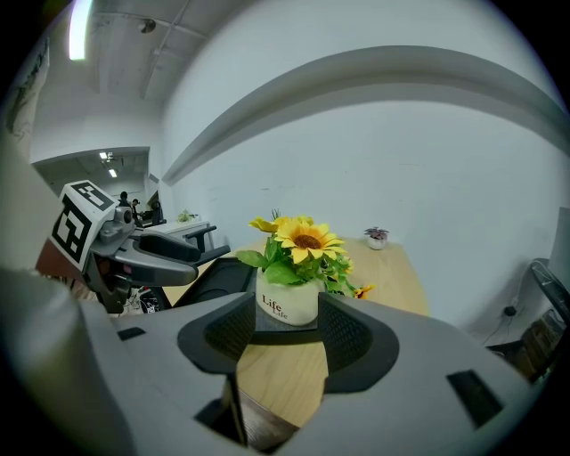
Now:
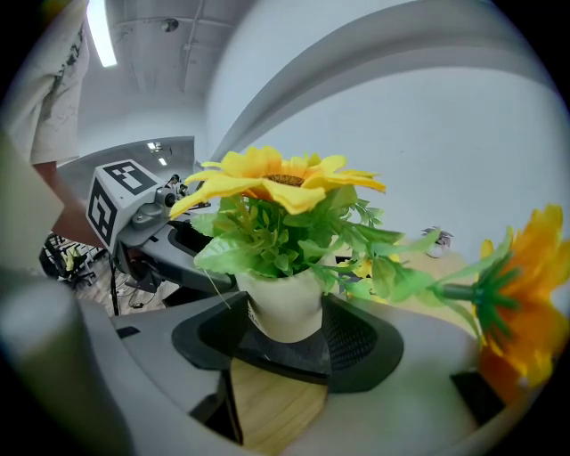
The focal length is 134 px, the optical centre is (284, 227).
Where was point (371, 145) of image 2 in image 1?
[321, 167]
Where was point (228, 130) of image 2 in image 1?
[188, 145]
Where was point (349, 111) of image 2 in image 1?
[304, 138]
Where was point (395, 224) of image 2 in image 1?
[342, 226]
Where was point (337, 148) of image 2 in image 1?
[293, 169]
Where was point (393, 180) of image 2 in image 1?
[338, 195]
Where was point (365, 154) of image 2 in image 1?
[316, 175]
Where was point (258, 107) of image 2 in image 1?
[221, 126]
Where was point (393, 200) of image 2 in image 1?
[339, 211]
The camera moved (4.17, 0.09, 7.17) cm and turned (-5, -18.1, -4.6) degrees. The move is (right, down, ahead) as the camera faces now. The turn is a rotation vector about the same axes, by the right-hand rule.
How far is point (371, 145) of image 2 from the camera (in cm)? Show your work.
In image 1: (321, 167)
Lens distortion: too large to triangulate
Depth by eye ≈ 39.9 cm
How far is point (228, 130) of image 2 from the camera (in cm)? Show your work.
In image 1: (188, 145)
Lens distortion: too large to triangulate
Depth by eye ≈ 102.0 cm
